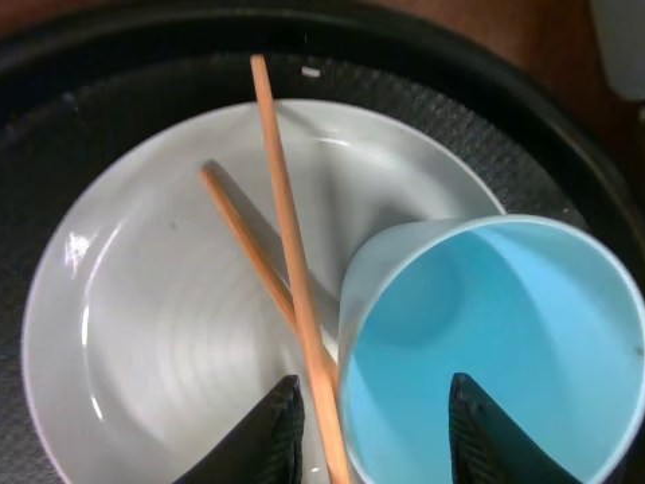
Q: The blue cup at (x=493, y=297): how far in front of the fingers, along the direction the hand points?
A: Approximately 6.5 cm
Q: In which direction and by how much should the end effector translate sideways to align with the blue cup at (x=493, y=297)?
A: Right by 4.3 cm
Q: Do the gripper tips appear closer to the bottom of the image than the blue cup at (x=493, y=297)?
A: Yes
